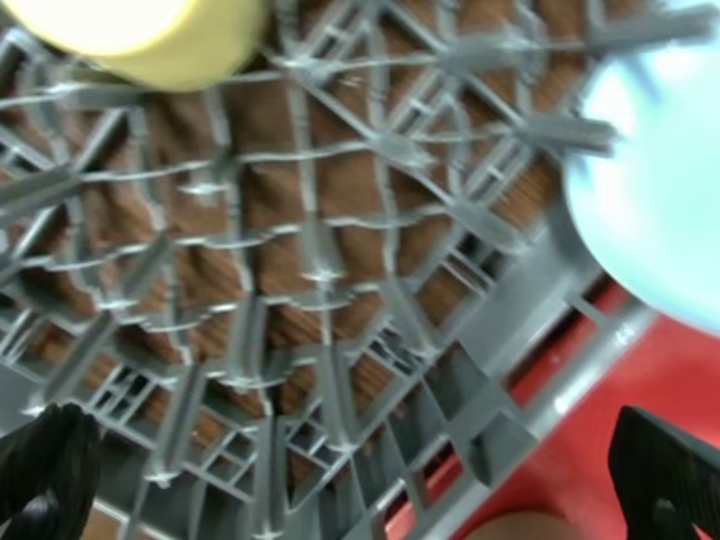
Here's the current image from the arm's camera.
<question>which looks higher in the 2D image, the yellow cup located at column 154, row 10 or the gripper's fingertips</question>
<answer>the yellow cup located at column 154, row 10</answer>
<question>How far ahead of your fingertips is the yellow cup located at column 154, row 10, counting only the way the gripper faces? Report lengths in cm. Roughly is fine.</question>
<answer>8</answer>
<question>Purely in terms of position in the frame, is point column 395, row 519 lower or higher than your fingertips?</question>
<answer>lower</answer>
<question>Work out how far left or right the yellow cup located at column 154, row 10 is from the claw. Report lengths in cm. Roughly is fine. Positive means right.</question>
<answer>-5</answer>
